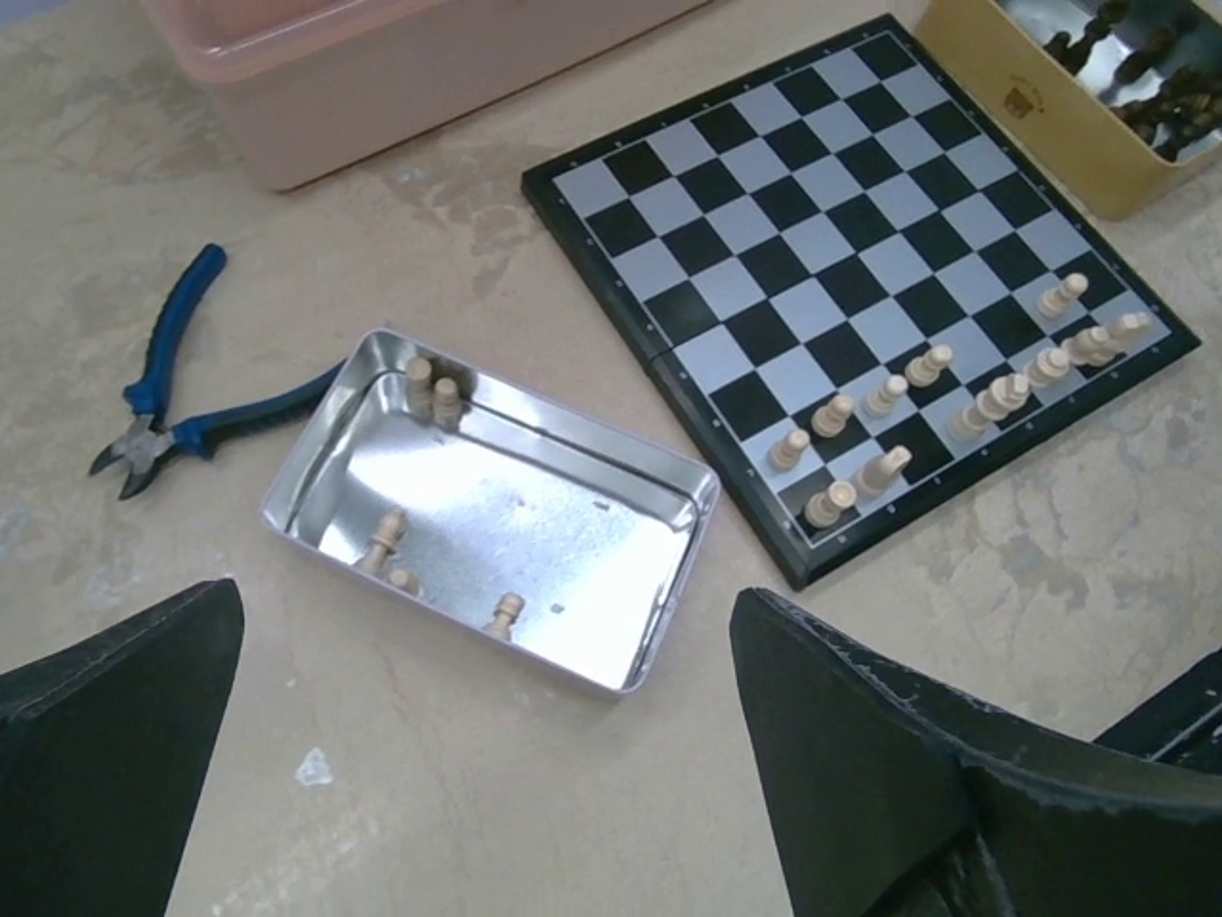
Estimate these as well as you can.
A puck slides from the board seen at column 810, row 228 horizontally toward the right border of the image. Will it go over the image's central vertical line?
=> no
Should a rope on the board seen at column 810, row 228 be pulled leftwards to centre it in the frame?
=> yes
